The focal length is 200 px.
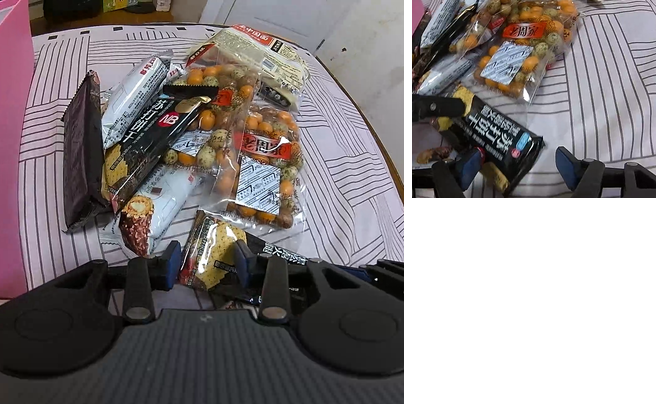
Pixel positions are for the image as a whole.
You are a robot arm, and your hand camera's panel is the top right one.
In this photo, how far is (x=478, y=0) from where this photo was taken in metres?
0.261

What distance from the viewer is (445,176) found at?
0.075 m

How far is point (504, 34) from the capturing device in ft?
0.723

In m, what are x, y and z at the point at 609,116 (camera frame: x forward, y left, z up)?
(0.164, -0.065, -0.015)

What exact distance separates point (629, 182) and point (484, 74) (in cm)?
16.5

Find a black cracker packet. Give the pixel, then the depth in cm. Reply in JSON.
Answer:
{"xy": [494, 136], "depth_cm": 15.7}

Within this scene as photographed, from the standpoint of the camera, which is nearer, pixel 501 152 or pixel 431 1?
pixel 501 152

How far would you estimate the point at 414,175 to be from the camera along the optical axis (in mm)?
76

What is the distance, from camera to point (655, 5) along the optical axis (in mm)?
222

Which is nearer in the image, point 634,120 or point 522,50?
point 634,120

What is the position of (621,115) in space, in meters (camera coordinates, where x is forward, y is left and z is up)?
(0.162, -0.076, -0.013)

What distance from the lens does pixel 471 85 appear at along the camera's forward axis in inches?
8.36

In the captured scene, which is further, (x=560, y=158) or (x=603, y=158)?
(x=603, y=158)

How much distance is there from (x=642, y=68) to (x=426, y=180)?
0.661ft

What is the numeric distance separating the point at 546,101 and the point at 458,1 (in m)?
0.183

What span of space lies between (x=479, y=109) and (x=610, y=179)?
122mm

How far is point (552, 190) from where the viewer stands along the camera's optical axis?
5.72 inches

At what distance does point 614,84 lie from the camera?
0.585 feet
